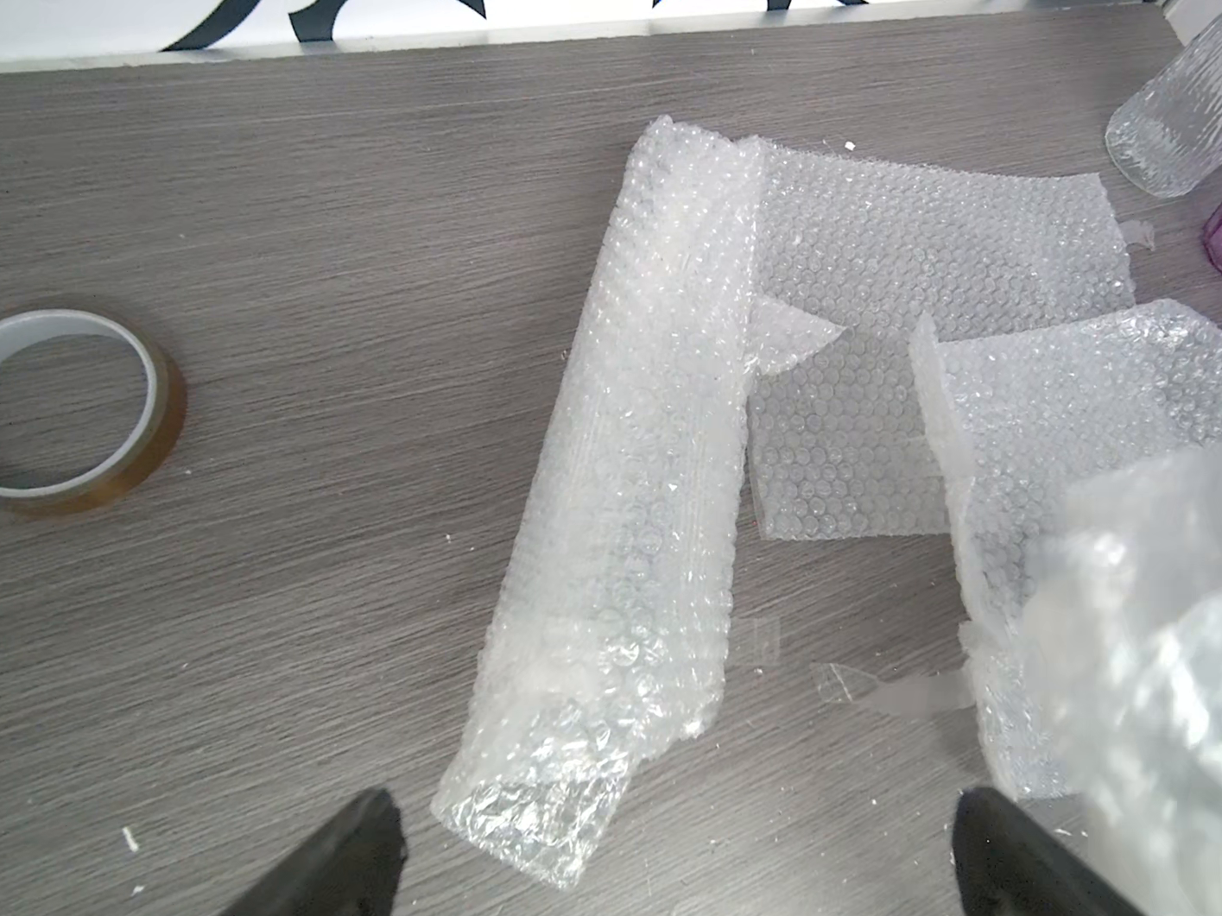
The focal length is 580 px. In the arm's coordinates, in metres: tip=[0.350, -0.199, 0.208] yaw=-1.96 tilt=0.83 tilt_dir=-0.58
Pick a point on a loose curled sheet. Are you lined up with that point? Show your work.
Loose curled sheet: at (631, 502)
Spot straight below the gripper: (607, 776)
Error right in the picture: about 0.007 m
Error up in the picture: about 0.087 m
Picture right, in the arm's axes = (cos(yaw), sin(yaw)) = (cos(-1.96), sin(-1.96)) = (-0.379, -0.925)
Picture up, in the arm's axes = (-sin(yaw), cos(yaw)) = (0.925, -0.379)
Move = error right * picture right + error up * picture up = 0.007 * (-0.379, -0.925) + 0.087 * (0.925, -0.379) = (0.078, -0.039) m
Target = tip + move = (0.350, -0.199) + (0.078, -0.039) = (0.428, -0.238) m
Length of the move = sqrt(0.078^2 + (-0.039)^2) = 0.087 m
Lined up (within 0.02 m)? 0.087 >= 0.02, so no
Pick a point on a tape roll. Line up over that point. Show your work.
Tape roll: at (51, 408)
Spot straight below the gripper: (607, 776)
Error right in the picture: about -0.246 m
Error up in the picture: about 0.141 m
Picture right, in the arm's axes = (cos(yaw), sin(yaw)) = (cos(-1.96), sin(-1.96)) = (-0.379, -0.925)
Picture up, in the arm's axes = (-sin(yaw), cos(yaw)) = (0.925, -0.379)
Move = error right * picture right + error up * picture up = -0.246 * (-0.379, -0.925) + 0.141 * (0.925, -0.379) = (0.224, 0.174) m
Target = tip + move = (0.350, -0.199) + (0.224, 0.174) = (0.574, -0.025) m
Length of the move = sqrt(0.224^2 + 0.174^2) = 0.284 m
Lined up before the move (within 0.02 m)? 0.284 >= 0.02, so no
